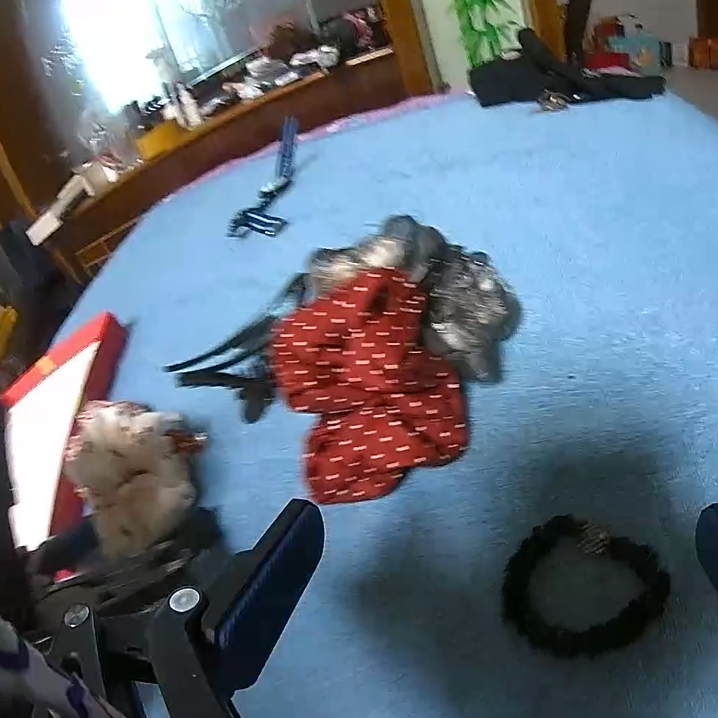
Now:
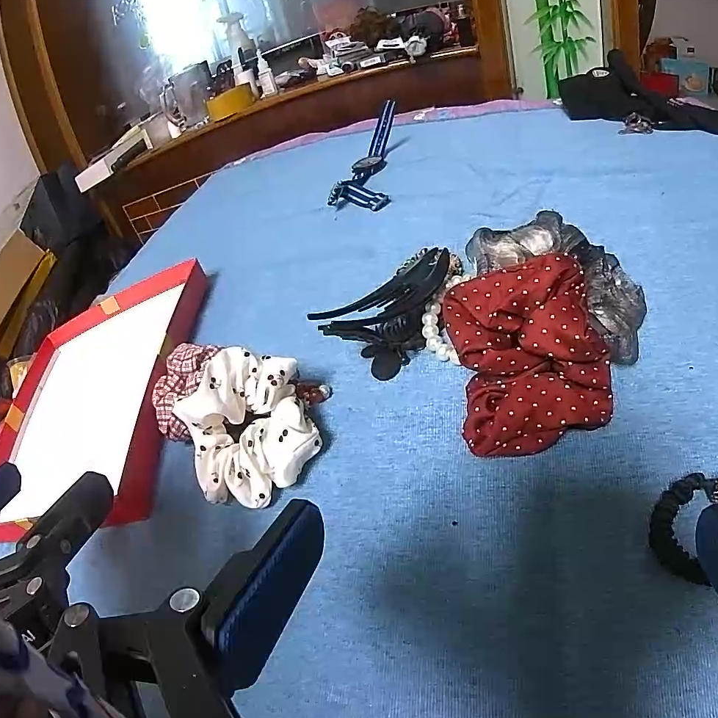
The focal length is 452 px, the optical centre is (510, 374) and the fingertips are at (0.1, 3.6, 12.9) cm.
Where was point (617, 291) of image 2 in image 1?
[478, 297]
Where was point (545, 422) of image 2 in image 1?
[379, 465]
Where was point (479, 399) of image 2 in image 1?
[312, 443]
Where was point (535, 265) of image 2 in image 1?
[353, 288]
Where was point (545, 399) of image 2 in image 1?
[373, 440]
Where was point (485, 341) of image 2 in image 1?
[308, 380]
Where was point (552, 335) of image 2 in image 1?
[369, 366]
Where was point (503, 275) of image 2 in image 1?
[327, 303]
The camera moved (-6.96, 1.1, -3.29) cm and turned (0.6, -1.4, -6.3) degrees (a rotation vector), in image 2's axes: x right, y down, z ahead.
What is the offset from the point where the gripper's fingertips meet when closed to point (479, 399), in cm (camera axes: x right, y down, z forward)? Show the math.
Same point in image 1: (312, 443)
Lens distortion: too large to triangulate
Estimated depth ≈ 21.4 cm
Right of the camera = (x - centre x) * depth / focal length = (479 - 510) * 21.4 / 452 = -1.5 cm
Down from the camera = (y - centre y) * depth / focal length = (399 - 374) * 21.4 / 452 = 1.2 cm
From the fingertips = (right, down, depth) - fingertips = (-1.5, 1.2, 21.4) - (0.1, 3.6, 12.9) = (-1.6, -2.4, 8.5) cm
Is that point where the fingertips would close? no
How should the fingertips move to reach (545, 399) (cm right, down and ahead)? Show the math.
Same point in image 1: (373, 440)
Lens distortion: small
Corrected for the turn = (373, 440) rotated by (-0.6, 1.4, 6.3) degrees = (378, 430)
Parallax in x = 378 - 545 = -167 px
Pixels from centre = 378 - 510 = -132 px
Depth = (focal length * move right - pixels from centre * move ahead) / parallax = (452 * (-6.96) - (-132) * (-3.29)) / (-167) = (-3145.92 - 434.28) / (-167) = -3580.2 / (-167) = 21.4 cm
Right of the camera = (x - centre x) * depth / focal length = (545 - 510) * 21.4 / 452 = 1.7 cm
Down from the camera = (y - centre y) * depth / focal length = (399 - 374) * 21.4 / 452 = 1.2 cm
From the fingertips = (right, down, depth) - fingertips = (1.7, 1.2, 21.4) - (0.1, 3.6, 12.9) = (1.6, -2.4, 8.5) cm
Is that point where the fingertips would close? no
